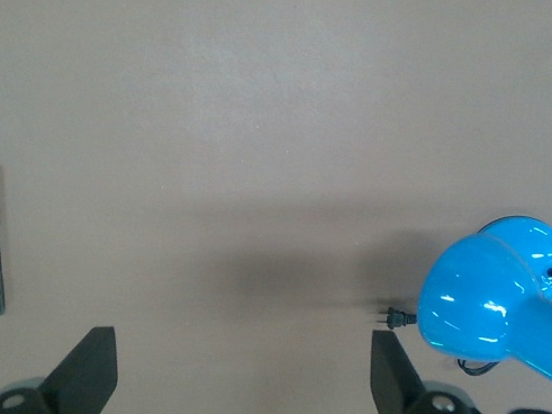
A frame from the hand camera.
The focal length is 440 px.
<question>Looking at this frame, should the TCP go left to align with the blue desk lamp? Yes or no?</question>
<answer>no</answer>
<question>Report the distance the blue desk lamp lies ahead of the fingertips along the gripper's heading. Don't use digits.</question>
<answer>seventeen centimetres</answer>
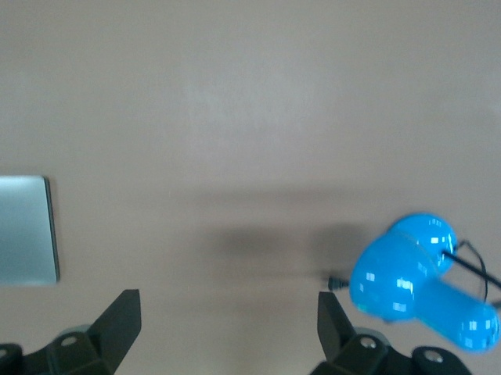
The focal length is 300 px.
<question>Looking at this frame, should the TCP go left to align with the blue desk lamp? Yes or no?</question>
<answer>no</answer>
<question>Report the distance the blue desk lamp lies ahead of the fingertips along the gripper's heading. Don't use digits.</question>
<answer>sixteen centimetres</answer>
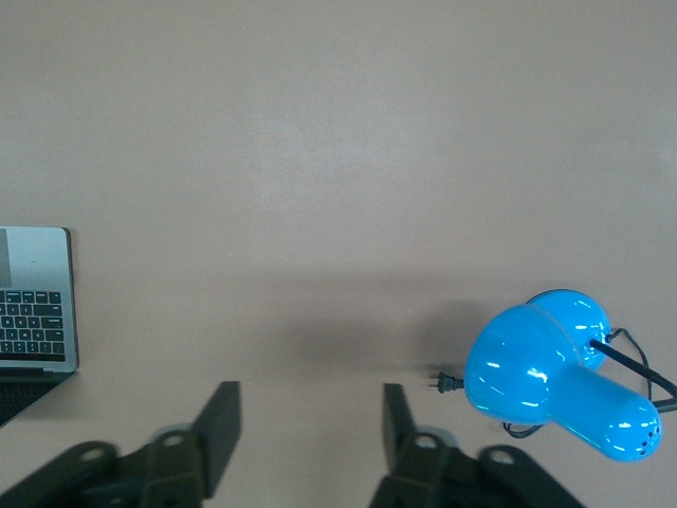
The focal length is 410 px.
<question>Looking at this frame, should the TCP go left to align with the blue desk lamp? Yes or no?</question>
<answer>no</answer>
<question>Report the distance the blue desk lamp lies ahead of the fingertips along the gripper's heading. Don't use digits.</question>
<answer>seventeen centimetres</answer>
